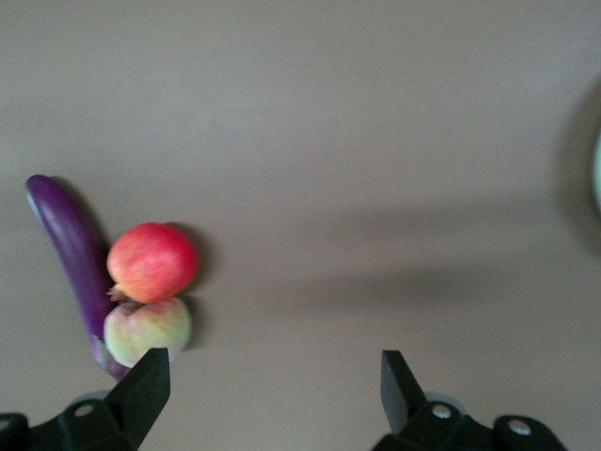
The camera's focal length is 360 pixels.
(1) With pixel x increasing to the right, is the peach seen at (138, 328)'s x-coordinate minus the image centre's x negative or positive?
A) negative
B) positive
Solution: A
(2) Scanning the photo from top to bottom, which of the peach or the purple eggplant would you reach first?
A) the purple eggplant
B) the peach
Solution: A
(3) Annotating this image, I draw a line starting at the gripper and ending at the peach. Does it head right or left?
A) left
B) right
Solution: A
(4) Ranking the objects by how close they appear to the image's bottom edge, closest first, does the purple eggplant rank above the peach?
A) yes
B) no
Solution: B
